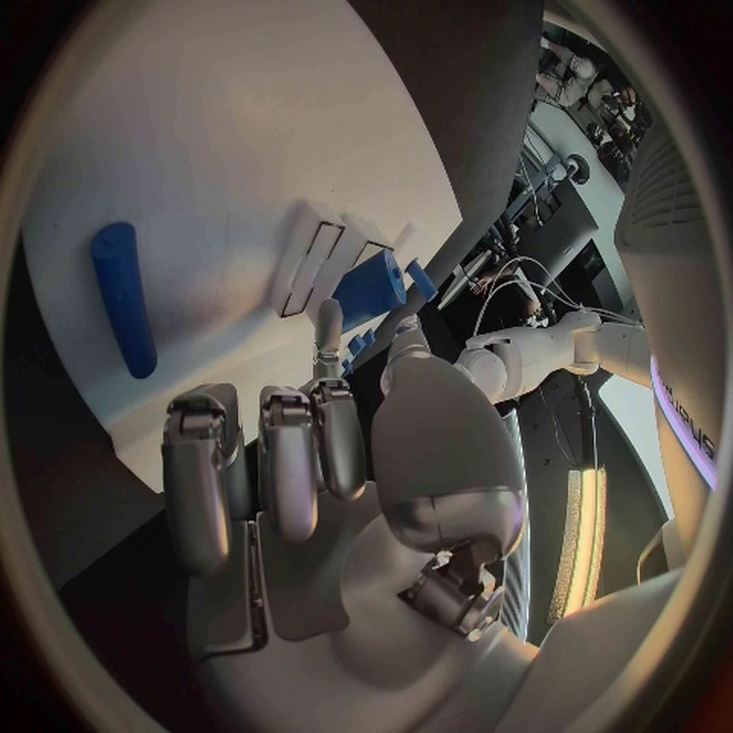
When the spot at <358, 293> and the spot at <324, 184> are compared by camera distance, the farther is the spot at <358, 293>.
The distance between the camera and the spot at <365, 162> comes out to 8.8 centimetres.
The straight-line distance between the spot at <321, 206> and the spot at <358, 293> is 4.9 centimetres.
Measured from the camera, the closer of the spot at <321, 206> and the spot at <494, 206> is the spot at <321, 206>.
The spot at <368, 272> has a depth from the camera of 12.0 centimetres.
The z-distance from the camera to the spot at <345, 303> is 13.1 centimetres.
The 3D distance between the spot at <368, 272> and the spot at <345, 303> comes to 2.2 centimetres.
